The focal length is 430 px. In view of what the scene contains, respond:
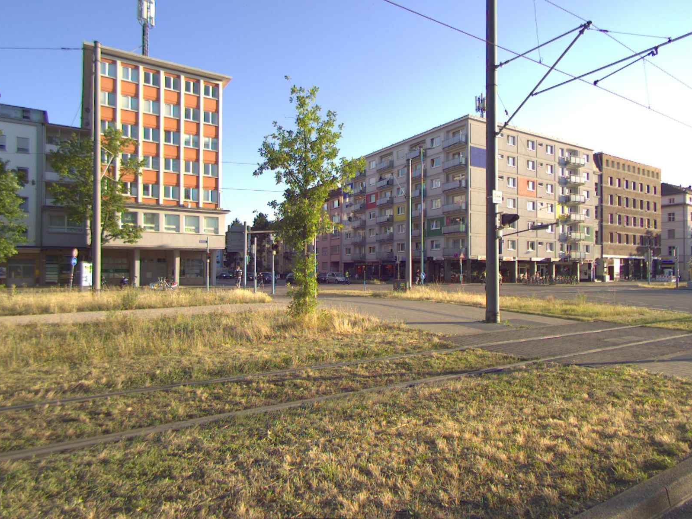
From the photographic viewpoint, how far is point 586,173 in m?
71.4

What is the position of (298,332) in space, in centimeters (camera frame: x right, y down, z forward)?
(-107, 155, 934)

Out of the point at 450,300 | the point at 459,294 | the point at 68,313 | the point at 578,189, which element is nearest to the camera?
the point at 68,313

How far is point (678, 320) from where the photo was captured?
12663 millimetres

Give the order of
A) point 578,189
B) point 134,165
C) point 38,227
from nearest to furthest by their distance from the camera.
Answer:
point 134,165, point 38,227, point 578,189

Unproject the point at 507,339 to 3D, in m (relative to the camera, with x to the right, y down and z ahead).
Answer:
(3.38, 1.62, 9.12)

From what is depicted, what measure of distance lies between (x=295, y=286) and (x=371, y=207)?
63.5 metres

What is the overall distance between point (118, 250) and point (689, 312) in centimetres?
4937

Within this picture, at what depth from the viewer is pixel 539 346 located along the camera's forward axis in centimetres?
843

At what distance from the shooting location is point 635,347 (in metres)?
8.32

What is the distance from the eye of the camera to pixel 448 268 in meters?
62.3

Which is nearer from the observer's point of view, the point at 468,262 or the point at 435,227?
the point at 435,227

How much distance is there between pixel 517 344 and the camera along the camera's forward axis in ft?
28.2

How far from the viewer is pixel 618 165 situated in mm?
77645

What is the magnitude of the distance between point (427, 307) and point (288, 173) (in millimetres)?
6850

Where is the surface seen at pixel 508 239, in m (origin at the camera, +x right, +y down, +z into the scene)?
(22.57, -2.61, 60.86)

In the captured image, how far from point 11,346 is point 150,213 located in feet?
125

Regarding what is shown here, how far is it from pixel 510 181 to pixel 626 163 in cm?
3165

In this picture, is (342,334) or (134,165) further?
(134,165)

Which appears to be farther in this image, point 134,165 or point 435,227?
point 435,227

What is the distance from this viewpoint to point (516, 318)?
1248 cm

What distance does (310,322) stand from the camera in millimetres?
9886

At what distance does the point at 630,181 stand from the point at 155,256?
80.7 m
